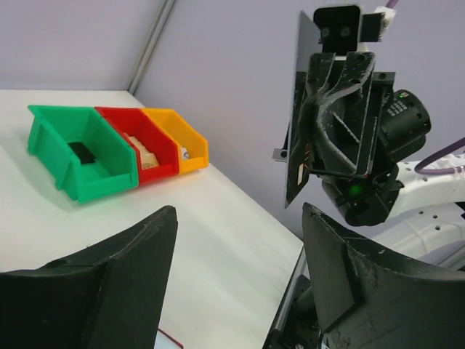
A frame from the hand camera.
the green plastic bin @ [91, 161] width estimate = 6.7 inches
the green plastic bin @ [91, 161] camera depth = 21.8 inches
